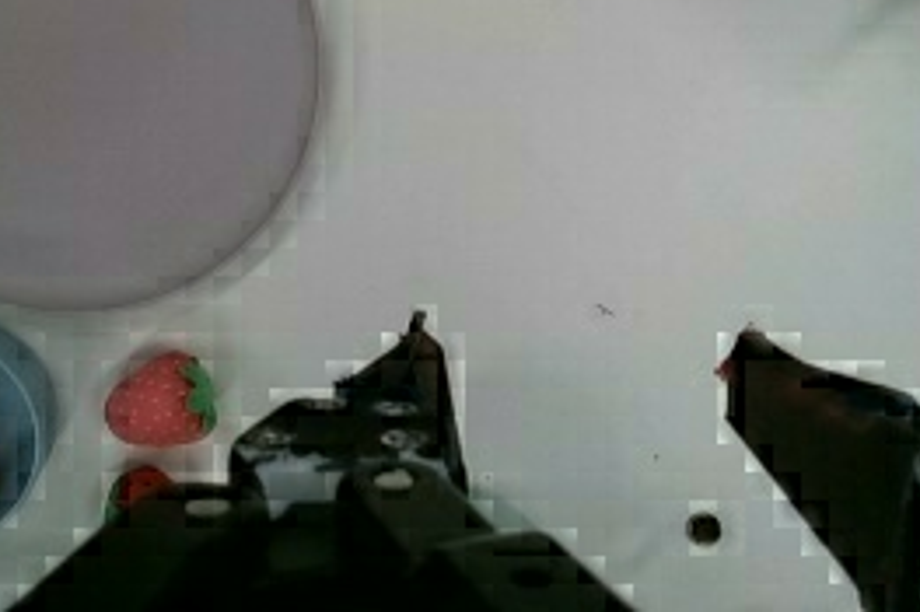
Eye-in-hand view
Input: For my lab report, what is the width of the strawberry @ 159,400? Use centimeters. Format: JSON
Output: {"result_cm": 5.3}
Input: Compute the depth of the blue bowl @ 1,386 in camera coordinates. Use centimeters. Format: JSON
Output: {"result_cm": 53.0}
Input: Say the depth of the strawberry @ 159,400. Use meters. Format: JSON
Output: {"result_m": 0.523}
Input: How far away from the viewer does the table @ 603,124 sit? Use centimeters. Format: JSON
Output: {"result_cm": 54.3}
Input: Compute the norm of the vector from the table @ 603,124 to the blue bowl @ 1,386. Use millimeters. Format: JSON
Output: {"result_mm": 325}
